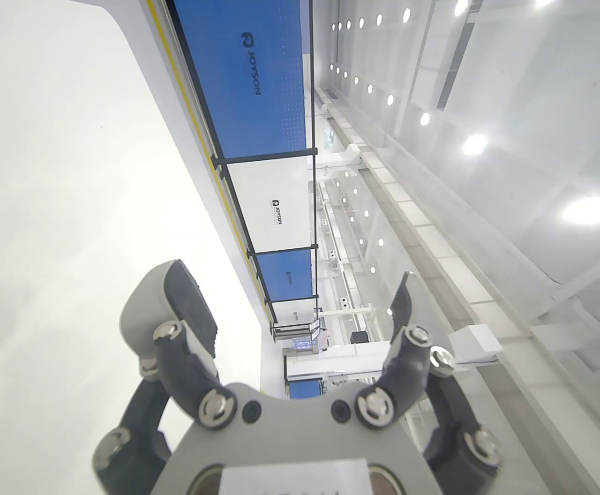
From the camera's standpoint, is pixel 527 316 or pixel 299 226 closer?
pixel 299 226

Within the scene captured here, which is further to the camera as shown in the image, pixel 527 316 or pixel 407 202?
pixel 407 202

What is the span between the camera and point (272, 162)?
2.011 meters

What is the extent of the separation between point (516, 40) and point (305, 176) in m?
4.106

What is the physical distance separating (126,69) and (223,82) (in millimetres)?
2009

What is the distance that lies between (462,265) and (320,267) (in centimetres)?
391.0

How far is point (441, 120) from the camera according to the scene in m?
4.508

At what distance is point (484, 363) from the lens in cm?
344.1

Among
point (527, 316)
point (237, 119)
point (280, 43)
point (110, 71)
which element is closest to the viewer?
point (110, 71)

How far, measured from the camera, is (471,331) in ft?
10.945

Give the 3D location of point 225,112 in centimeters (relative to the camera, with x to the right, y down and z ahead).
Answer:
(-66.6, -137.5, 194.6)

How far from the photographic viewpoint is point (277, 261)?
10.005 feet

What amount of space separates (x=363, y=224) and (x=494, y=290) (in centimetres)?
393.3

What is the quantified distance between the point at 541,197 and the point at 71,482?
4.796 meters

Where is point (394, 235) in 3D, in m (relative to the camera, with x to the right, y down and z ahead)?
(2.576, -0.694, 5.594)

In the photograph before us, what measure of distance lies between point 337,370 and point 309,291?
221.1 centimetres

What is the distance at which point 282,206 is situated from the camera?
2.360 meters

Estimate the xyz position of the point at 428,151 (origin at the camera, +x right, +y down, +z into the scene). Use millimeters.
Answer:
(3077, -2598, 4954)

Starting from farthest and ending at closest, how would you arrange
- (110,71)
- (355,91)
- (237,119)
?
(355,91), (237,119), (110,71)

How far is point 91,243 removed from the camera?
0.218m

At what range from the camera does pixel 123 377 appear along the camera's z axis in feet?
0.788

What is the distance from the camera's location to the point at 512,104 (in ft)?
10.379

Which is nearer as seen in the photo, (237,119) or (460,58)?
(237,119)
